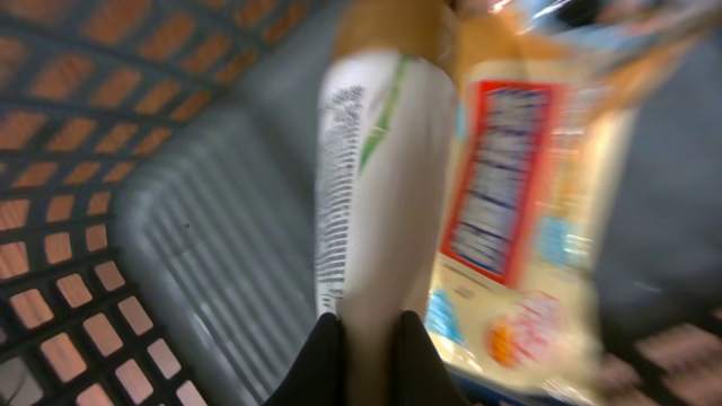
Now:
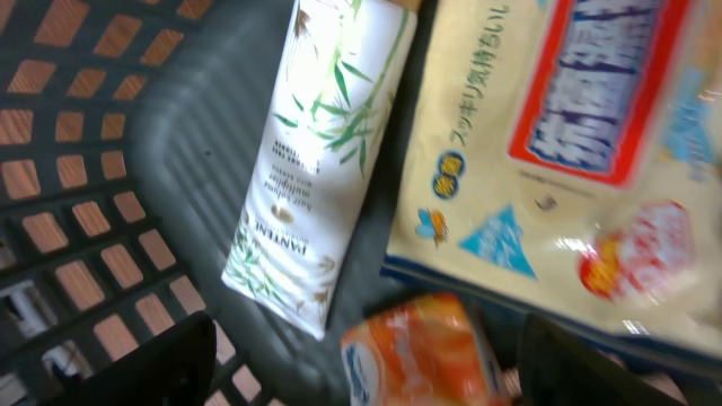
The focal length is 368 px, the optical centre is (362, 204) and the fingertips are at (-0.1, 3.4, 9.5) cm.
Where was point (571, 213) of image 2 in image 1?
[483, 302]
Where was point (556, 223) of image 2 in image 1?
[474, 308]
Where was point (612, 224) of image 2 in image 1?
[509, 312]
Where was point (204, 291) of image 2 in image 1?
[180, 352]
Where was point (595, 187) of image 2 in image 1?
[496, 284]
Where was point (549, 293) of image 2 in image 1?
[472, 361]
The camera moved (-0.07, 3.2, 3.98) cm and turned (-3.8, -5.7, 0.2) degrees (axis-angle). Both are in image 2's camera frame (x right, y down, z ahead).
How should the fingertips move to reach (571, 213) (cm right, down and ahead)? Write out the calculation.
Same point in image 1: (483, 302)
Lens distortion: small
With the camera's turn undone = (483, 302) rotated by (3.8, 5.7, -0.2) degrees = (523, 279)
Parallax in y = 279 − 213 = 66 px
Pixels from centre = 279 − 204 = 75 px
Depth = (focal length × move down − pixels from centre × move ahead) ÷ parallax = (368 × 3.2 − 75 × 3.98) ÷ 66 = (1177.6 − 298.5) ÷ 66 = 879.1 ÷ 66 = 13.3 cm
Right of the camera = (x − centre x) × depth ÷ focal length = (571 − 362) × 13.3 ÷ 368 = 7.6 cm
Down from the camera = (y − centre y) × depth ÷ focal length = (213 − 204) × 13.3 ÷ 368 = 0.3 cm
From the fingertips = (right, down, depth) − fingertips = (7.6, 0.3, 13.3) − (-0.1, 3.4, 9.5) = (7.7, -3.1, 3.8) cm
Would closing now pinch that exact spot? no
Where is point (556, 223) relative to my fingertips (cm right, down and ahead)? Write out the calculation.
Same point in image 1: (474, 308)
Lens distortion: small
With the camera's turn undone = (474, 308) rotated by (3.8, 5.7, -0.2) degrees = (513, 285)
Parallax in y = 285 − 223 = 62 px
Pixels from centre = 285 − 204 = 81 px
Depth = (focal length × move down − pixels from centre × move ahead) ÷ parallax = (368 × 3.2 − 81 × 3.98) ÷ 62 = (1177.6 − 322.38) ÷ 62 = 855.22 ÷ 62 = 13.8 cm
Right of the camera ≈ 7.4 cm
Down from the camera ≈ 0.8 cm
From the fingertips = (right, down, depth) − fingertips = (7.4, 0.8, 13.8) − (-0.1, 3.4, 9.5) = (7.5, -2.6, 4.3) cm
Would closing now pinch that exact spot? no
